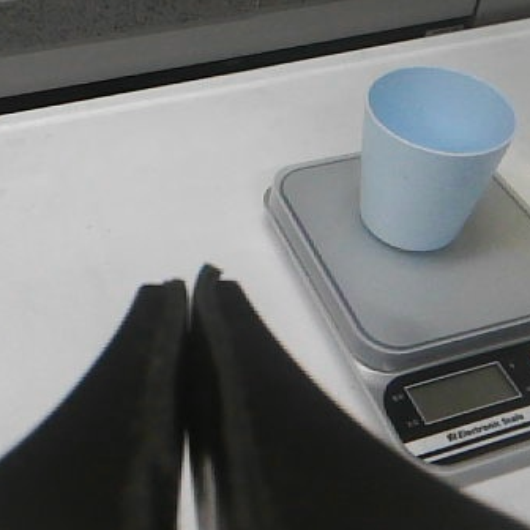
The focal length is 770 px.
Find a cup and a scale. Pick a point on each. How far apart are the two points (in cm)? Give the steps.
Cup: at (440, 126), depth ≈ 43.2 cm
Scale: at (492, 366), depth ≈ 39.8 cm
Gap in the image plane ≈ 12.5 cm
Depth gap = 43.2 - 39.8 = 3.4 cm
Distance = √(gap in the image plane² + depth gap²) = √(12.5² + 3.4²) = 13.0 cm
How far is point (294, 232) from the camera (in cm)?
45.2
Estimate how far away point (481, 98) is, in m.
0.42
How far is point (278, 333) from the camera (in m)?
0.44
